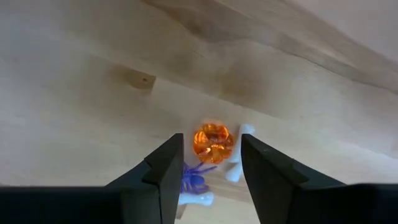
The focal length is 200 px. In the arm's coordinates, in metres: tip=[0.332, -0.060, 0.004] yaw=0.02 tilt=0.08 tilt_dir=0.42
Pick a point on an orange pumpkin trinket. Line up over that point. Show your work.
Orange pumpkin trinket: at (213, 142)
Spot straight below the gripper: (214, 137)
Error right in the image ≈ 0.000 m
Error up in the image ≈ -0.003 m
Image right, in the arm's axes = (cos(yaw), sin(yaw)) = (cos(0.02), sin(0.02)) = (1.000, 0.020)
Image up, in the arm's axes = (-sin(yaw), cos(yaw)) = (-0.020, 1.000)
Move = error right * image right + error up * image up = 0.000 * (1.000, 0.020) + (-0.003) * (-0.020, 1.000) = (0.000, -0.003) m
New position = tip + move = (0.332, -0.060) + (0.000, -0.003) = (0.332, -0.063) m
Length of the move = sqrt(0.000^2 + (-0.003)^2) = 0.003 m
Lined up to begin with (within 0.02 m)? 0.003 < 0.02, so yes
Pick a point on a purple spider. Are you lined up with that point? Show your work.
Purple spider: at (194, 178)
Spot straight below the gripper: (214, 137)
Error right in the image ≈ -0.012 m
Error up in the image ≈ -0.029 m
Image right, in the arm's axes = (cos(yaw), sin(yaw)) = (cos(0.02), sin(0.02)) = (1.000, 0.020)
Image up, in the arm's axes = (-sin(yaw), cos(yaw)) = (-0.020, 1.000)
Move = error right * image right + error up * image up = -0.012 * (1.000, 0.020) + (-0.029) * (-0.020, 1.000) = (-0.011, -0.029) m
New position = tip + move = (0.332, -0.060) + (-0.011, -0.029) = (0.321, -0.089) m
Length of the move = sqrt((-0.011)^2 + (-0.029)^2) = 0.031 m
Lined up (within 0.02 m)? 0.031 >= 0.02, so no
